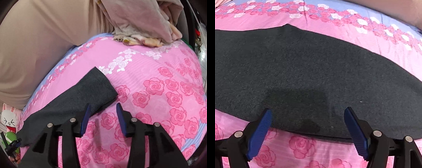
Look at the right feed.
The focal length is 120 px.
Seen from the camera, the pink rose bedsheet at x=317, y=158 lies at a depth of 14.0 centimeters.
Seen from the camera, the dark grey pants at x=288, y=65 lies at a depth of 19.6 centimeters.
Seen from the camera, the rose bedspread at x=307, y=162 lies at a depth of 13.5 centimeters.
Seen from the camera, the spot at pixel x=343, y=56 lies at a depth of 22.4 centimeters.
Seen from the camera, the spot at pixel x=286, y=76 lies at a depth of 18.6 centimeters.
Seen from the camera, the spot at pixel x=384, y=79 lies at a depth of 21.9 centimeters.
